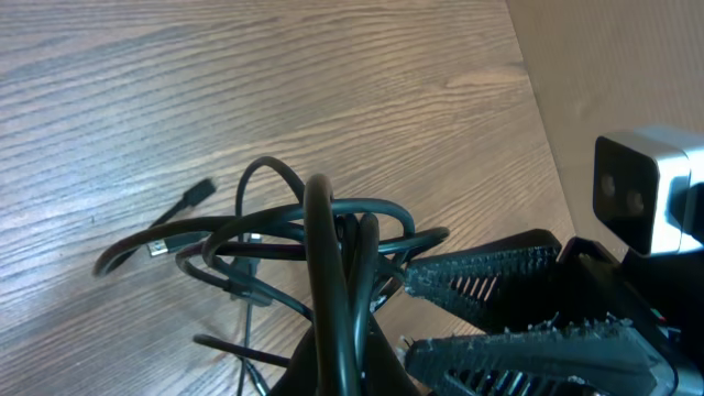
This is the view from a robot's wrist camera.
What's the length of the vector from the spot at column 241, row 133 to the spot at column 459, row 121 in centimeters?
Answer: 34.0 cm
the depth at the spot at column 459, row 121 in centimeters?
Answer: 54.6 cm
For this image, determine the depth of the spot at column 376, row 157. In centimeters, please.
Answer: 44.4 cm
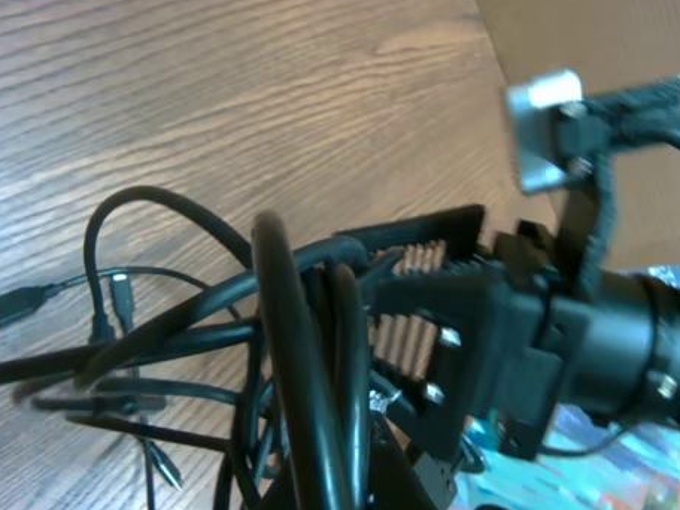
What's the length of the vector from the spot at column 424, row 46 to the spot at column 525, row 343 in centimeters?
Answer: 51.9 cm
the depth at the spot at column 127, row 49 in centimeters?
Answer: 35.3 cm
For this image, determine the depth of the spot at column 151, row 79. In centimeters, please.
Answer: 36.1 cm
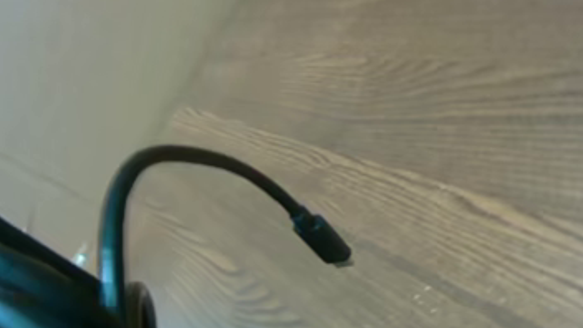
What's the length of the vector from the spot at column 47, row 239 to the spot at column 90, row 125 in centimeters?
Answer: 21.4 cm
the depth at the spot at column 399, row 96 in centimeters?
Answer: 54.9 cm
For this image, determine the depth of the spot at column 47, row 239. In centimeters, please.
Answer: 95.9 cm
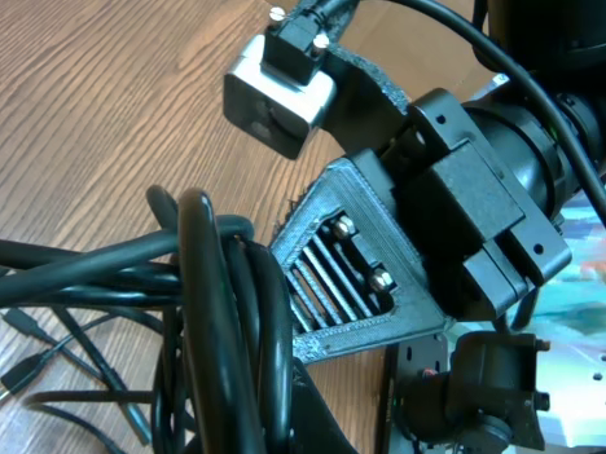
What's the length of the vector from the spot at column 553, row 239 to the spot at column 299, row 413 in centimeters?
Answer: 9.3 cm
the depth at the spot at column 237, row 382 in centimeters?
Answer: 6.0 cm
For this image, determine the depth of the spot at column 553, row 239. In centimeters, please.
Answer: 12.1 cm
